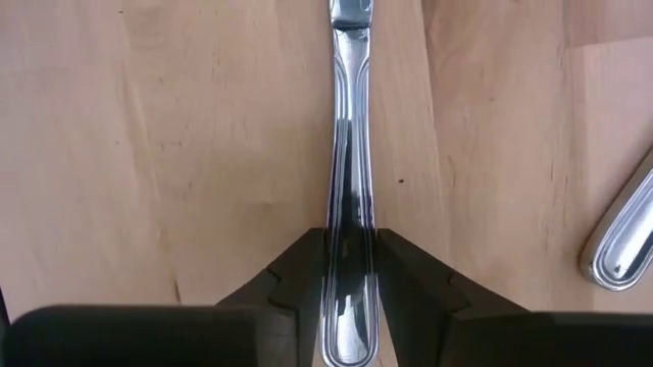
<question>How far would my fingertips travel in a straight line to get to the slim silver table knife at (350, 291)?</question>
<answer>1.7 centimetres</answer>
